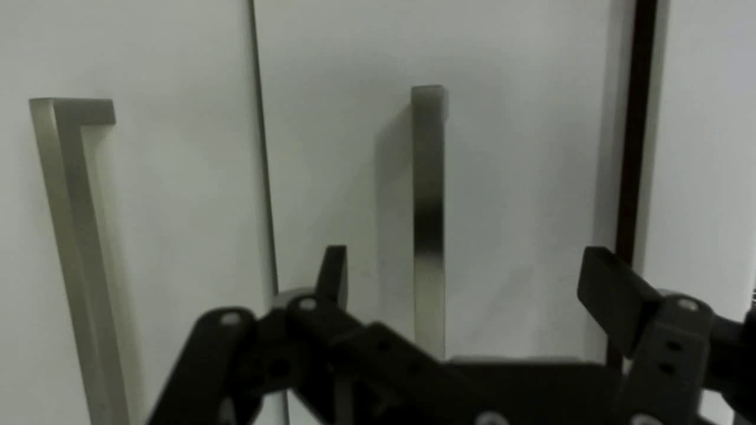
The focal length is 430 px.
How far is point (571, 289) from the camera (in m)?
0.199
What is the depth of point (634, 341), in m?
0.128
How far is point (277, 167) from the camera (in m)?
0.217
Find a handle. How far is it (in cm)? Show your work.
Location: (429, 95)
Endpoints: (413, 221), (443, 221)
Apparent size = 443 - 413 = 30 px
Actual size ≈ 1.2 cm
Depth = focal length * actual size / apparent size = 430 * 1.2 / 30 = 17.2 cm
